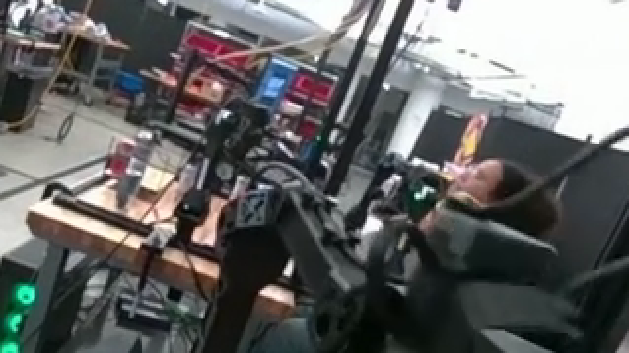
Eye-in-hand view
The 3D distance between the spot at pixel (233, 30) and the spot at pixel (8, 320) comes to three hundred seventy-nine centimetres.
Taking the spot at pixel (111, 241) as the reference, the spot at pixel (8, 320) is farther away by forty-three centimetres.
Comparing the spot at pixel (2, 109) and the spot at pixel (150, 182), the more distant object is the spot at pixel (2, 109).
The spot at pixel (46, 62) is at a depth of five hundred sixty-eight centimetres.
